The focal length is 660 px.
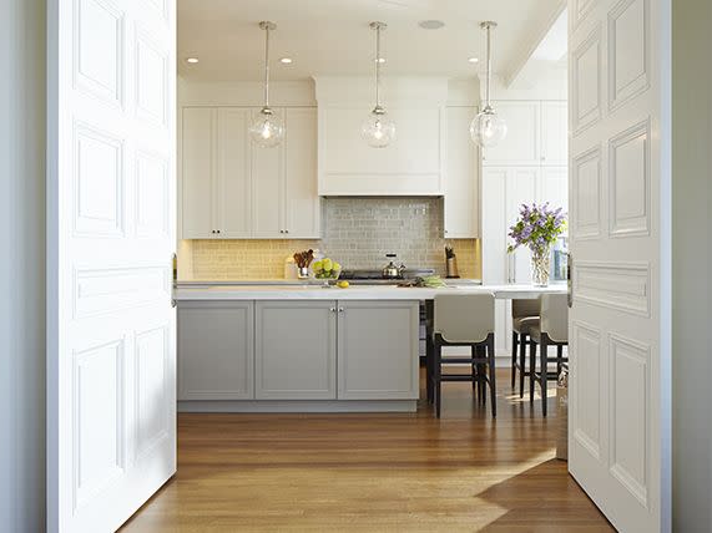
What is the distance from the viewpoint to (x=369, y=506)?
2855mm

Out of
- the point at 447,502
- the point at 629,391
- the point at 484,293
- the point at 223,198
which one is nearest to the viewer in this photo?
the point at 629,391

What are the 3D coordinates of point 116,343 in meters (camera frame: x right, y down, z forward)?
(-0.91, 0.29, 2.53)

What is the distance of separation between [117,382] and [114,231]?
0.59 metres

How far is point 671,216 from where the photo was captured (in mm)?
2188

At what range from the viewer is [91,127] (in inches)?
91.1

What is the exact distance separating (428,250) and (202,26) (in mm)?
3354

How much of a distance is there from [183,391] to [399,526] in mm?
2343

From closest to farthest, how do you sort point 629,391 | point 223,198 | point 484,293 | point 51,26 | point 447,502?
point 51,26
point 629,391
point 447,502
point 484,293
point 223,198

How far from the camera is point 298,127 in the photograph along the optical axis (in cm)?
702

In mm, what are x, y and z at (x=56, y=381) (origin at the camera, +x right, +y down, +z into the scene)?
(-917, 353, 2035)

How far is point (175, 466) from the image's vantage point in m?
3.29

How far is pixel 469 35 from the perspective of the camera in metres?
5.50

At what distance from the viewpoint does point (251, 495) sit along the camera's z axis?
9.81ft

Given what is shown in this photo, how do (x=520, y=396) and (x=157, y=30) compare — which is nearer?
(x=157, y=30)

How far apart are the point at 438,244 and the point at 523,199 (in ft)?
3.56

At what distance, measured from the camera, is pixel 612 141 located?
8.49 ft

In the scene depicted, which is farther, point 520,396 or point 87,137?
point 520,396

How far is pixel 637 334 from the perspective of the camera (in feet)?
7.62

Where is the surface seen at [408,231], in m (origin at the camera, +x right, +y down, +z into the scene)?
(0.58, -0.39, 7.33)

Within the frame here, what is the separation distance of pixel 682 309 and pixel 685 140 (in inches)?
22.8

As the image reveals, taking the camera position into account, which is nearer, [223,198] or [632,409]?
[632,409]

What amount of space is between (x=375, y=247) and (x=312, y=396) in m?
3.06
